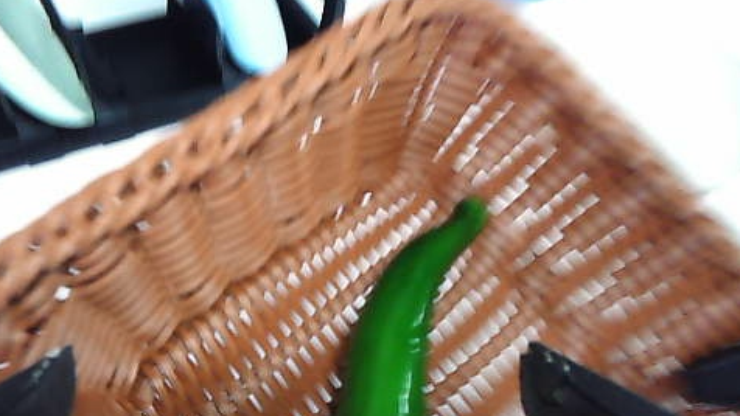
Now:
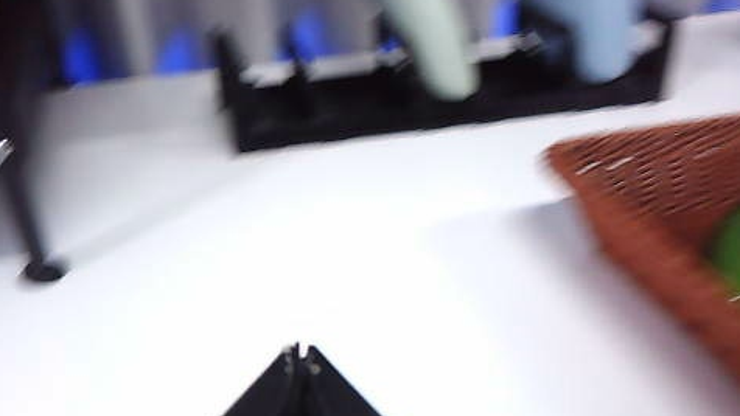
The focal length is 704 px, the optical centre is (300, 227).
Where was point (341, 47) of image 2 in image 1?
out of view
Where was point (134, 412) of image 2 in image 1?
out of view
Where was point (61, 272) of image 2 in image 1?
out of view
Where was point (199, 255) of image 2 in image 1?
out of view
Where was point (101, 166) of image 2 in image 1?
out of view
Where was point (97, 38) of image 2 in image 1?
out of view
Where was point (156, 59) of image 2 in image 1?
out of view
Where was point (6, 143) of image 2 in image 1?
out of view
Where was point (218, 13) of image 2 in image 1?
out of view
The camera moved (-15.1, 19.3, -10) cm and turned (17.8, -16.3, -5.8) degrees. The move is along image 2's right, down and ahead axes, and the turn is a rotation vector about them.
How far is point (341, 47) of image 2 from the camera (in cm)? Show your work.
Match in image 1: out of view, so can't triangulate
Depth by eye ~ 82.2 cm
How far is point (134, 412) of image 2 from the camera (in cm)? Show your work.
Match in image 1: out of view, so can't triangulate
Depth by eye ~ 34.9 cm
